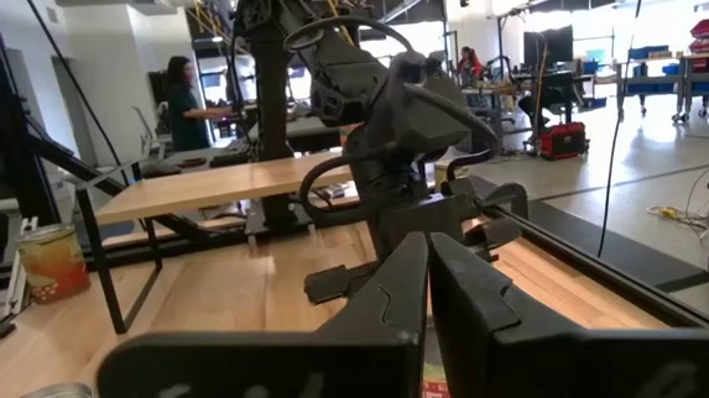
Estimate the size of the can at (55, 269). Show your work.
Actual span: about 10.7 cm
Endpoints: (42, 226), (64, 297)
Span in pixels = sqrt((64 - 42)^2 + (297 - 226)^2) = 74 px
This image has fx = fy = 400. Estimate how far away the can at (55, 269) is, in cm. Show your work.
Distance = focal length * actual span / span in pixels = 400 * 10.7 / 74 = 57.8 cm
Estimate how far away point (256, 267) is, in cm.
62.2
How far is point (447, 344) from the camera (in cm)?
8.5
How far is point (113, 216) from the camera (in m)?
0.450
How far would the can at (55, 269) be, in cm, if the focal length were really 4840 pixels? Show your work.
Distance = focal length * actual span / span in pixels = 4840 * 10.7 / 74 = 699.8 cm
